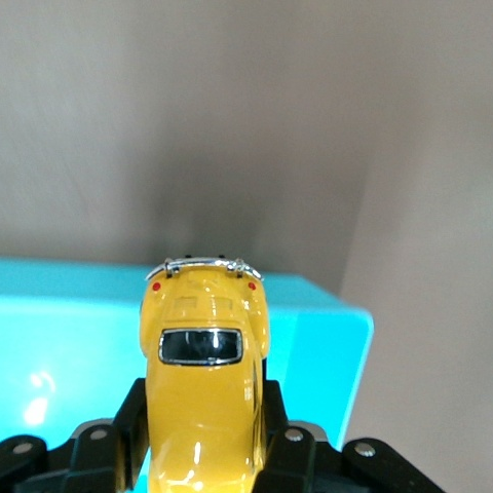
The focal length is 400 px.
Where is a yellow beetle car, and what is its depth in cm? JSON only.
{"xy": [203, 333], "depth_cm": 12.5}
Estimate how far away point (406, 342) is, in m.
0.437
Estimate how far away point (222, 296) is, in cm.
13.5
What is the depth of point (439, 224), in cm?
40.3
